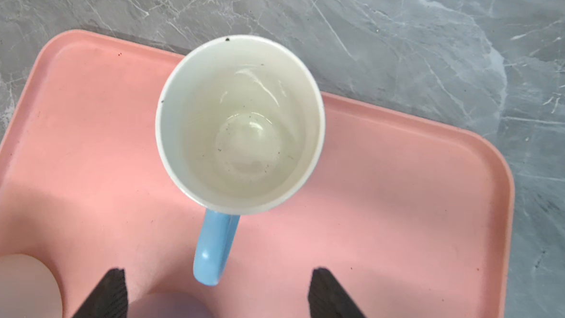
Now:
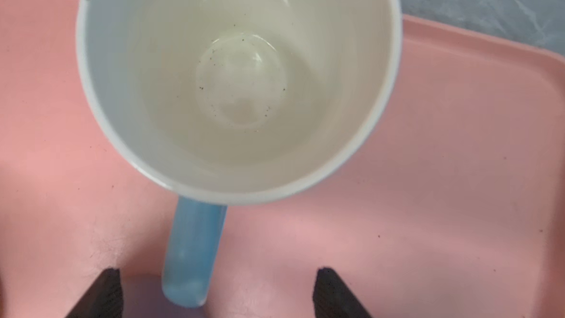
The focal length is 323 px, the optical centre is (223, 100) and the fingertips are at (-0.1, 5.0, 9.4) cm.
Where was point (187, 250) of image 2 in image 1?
[209, 250]
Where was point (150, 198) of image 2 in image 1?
[179, 230]
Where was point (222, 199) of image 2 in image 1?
[230, 211]
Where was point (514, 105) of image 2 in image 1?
[451, 170]
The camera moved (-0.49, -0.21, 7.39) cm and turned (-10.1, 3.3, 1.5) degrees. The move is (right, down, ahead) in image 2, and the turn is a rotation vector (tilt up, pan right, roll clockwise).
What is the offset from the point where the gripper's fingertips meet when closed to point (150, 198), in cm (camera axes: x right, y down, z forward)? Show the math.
Same point in image 1: (179, 230)
Lens distortion: small, but non-square pixels can throw off triangulation
Depth by eye ≈ 18.4 cm
Right of the camera ≈ -4.1 cm
Down from the camera ≈ 5.2 cm
From the fingertips = (right, down, depth) - fingertips = (-4.1, 5.2, 18.4) - (-0.1, 5.0, 9.4) = (-4.0, 0.2, 9.0) cm
Between the fingers? no
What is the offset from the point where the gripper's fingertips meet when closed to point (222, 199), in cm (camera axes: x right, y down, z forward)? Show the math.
Same point in image 1: (230, 211)
Lens distortion: small, but non-square pixels can throw off triangulation
Depth by eye ≈ 7.8 cm
Right of the camera ≈ 0.0 cm
Down from the camera ≈ 2.2 cm
From the fingertips = (right, down, depth) - fingertips = (0.0, 2.2, 7.8) - (-0.1, 5.0, 9.4) = (0.1, -2.8, -1.6) cm
Between the fingers? no
